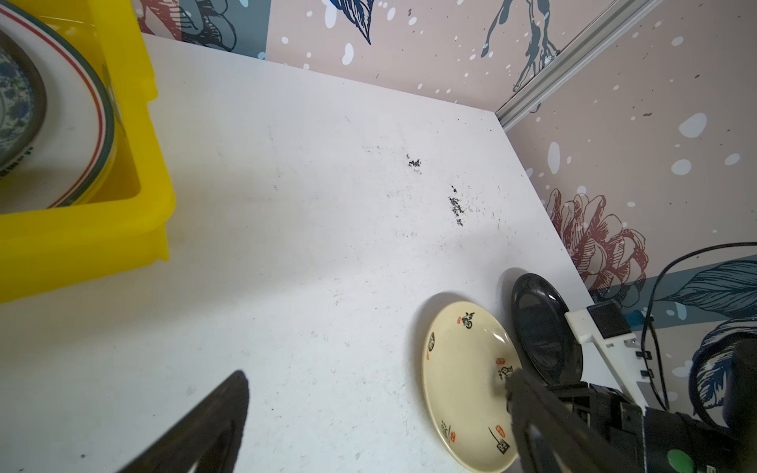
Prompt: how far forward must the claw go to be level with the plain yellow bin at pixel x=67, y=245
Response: 38 millimeters

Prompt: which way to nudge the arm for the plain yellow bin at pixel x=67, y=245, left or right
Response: left

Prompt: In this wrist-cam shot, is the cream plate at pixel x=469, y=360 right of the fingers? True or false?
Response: true

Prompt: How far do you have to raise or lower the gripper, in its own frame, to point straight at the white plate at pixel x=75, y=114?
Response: 73 millimeters up

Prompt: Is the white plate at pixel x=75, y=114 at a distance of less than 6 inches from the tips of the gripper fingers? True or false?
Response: false

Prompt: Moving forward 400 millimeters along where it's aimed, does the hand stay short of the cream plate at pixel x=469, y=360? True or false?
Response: false

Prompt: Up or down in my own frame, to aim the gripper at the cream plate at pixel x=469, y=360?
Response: down

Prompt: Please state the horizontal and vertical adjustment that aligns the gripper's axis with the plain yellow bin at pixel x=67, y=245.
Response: 130 millimeters to the left, 32 millimeters up

